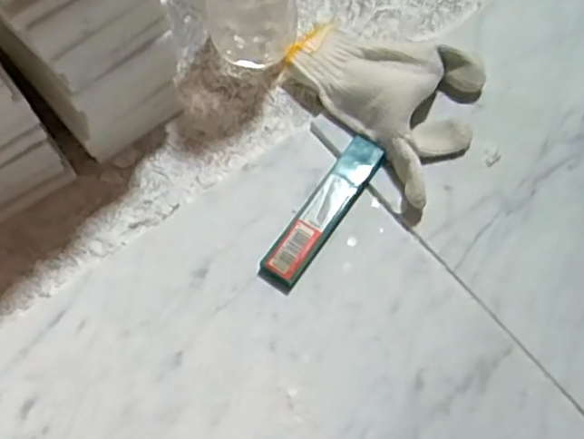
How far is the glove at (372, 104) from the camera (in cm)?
42.5
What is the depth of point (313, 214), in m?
0.394
